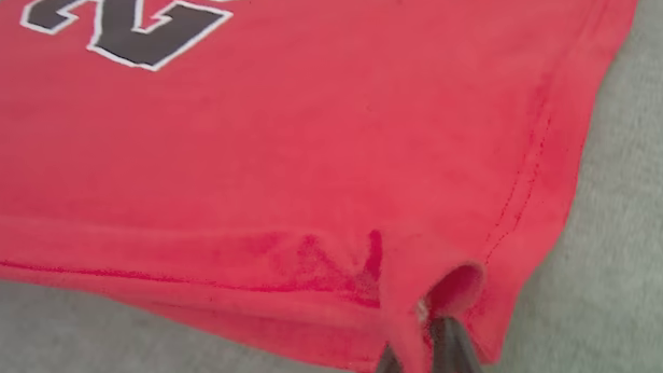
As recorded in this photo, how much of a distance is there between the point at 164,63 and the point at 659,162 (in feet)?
0.566

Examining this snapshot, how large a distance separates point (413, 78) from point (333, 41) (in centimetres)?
3.7

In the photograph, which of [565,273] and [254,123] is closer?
[565,273]

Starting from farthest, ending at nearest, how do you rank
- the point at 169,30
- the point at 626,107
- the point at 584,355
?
the point at 169,30 → the point at 626,107 → the point at 584,355

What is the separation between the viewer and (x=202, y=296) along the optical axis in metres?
0.140

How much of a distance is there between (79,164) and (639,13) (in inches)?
8.46

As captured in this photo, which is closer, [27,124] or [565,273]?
[565,273]

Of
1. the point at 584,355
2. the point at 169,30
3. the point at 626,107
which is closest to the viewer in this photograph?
the point at 584,355

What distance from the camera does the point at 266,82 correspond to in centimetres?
19.2

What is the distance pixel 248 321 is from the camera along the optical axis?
13.6 cm

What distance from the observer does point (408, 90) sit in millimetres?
180

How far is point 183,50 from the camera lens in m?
0.210

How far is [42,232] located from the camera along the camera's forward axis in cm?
16.1

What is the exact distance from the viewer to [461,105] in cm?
17.2

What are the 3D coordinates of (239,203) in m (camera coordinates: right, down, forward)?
(-0.026, 0.005, 0.157)

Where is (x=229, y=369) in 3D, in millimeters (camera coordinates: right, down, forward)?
(-25, 45, 134)

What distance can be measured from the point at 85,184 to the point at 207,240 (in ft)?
0.157

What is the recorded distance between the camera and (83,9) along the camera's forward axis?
9.32 inches

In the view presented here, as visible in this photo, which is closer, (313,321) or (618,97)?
(313,321)

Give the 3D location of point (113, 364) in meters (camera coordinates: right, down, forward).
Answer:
(-0.055, 0.046, 0.142)

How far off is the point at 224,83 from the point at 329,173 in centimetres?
5.8

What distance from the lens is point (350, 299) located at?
0.425ft
